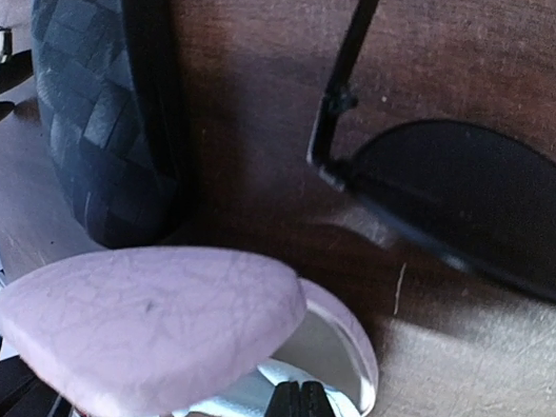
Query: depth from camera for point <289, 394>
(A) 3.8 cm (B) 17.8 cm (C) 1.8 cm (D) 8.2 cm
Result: D
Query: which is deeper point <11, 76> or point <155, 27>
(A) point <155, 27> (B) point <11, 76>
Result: B
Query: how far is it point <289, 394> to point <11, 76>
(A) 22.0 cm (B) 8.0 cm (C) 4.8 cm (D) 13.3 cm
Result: A
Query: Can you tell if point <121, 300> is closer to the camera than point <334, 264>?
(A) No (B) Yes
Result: B
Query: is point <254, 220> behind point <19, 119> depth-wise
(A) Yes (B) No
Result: B
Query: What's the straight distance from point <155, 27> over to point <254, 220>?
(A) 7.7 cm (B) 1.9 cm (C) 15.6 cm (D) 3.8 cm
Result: A
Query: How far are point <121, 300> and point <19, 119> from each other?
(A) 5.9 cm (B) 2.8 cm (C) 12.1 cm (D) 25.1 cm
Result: D
